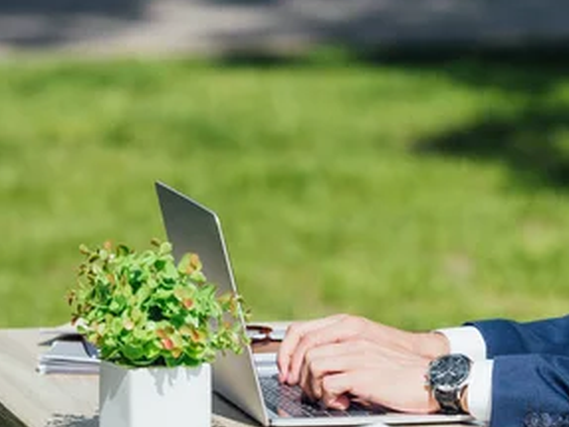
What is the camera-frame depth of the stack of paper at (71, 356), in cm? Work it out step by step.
Opposite edges: (38, 362), (99, 361)
True span across the view: about 10.0 cm
Apparent span = sqrt((99 - 38)^2 + (362 - 361)^2) = 61 px
Focal length: about 2430 px
Depth = focal length * true span / apparent span = 2430 * 10.0 / 61 = 398.4 cm
